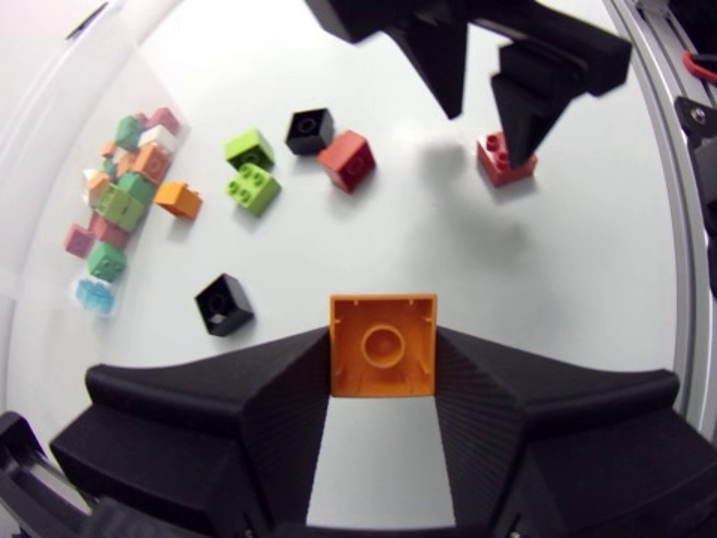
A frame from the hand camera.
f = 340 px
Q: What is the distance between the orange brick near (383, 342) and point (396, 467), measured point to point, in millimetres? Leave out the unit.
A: 123
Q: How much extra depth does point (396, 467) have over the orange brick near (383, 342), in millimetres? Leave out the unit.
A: 75
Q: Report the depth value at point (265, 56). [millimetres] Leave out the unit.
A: 333
